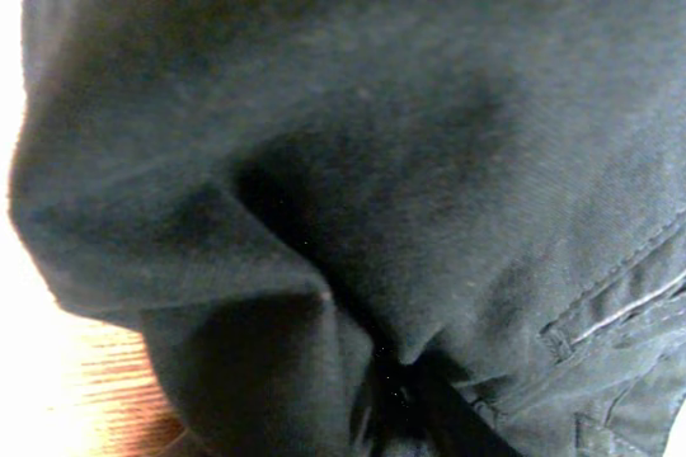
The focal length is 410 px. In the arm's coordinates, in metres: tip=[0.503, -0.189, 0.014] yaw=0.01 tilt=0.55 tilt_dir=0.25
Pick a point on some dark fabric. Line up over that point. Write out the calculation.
Dark fabric: at (358, 191)
Where the gripper would land: (341, 375)
Offset right in the image ~ 0.000 m
Offset up in the image ~ 0.045 m
Image right, in the arm's axes = (cos(yaw), sin(yaw)) = (cos(0.01), sin(0.01)) = (1.000, 0.010)
Image up, in the arm's axes = (-sin(yaw), cos(yaw)) = (-0.010, 1.000)
Move = offset right * image right + offset up * image up = 0.000 * (1.000, 0.010) + 0.045 * (-0.010, 1.000) = (0.000, 0.045) m
New position = tip + move = (0.503, -0.189) + (0.000, 0.045) = (0.503, -0.144) m
Distance to move = sqrt(0.000**2 + 0.045**2) = 0.045 m
Lined up before moving (within 0.02 m)? 0.045 >= 0.02, so no
